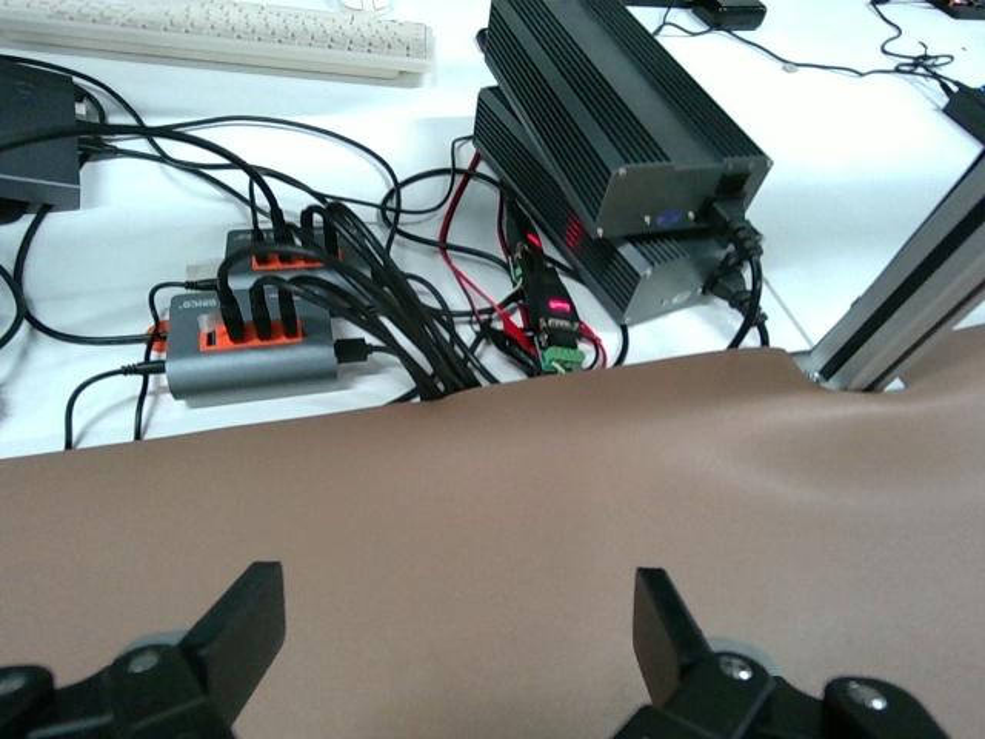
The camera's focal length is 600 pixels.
From the fingertips, how far forward (along the gripper axis) is the aluminium frame rail seen at (908, 300)? Report lengths in centimeters. -> 19.6 cm
In the wrist camera image, what side-to-side and up-down translation aligns the tool tip with the aluminium frame rail seen at (908, 300)? Report lengths in centimeters. -> right 25.4 cm / up 9.0 cm
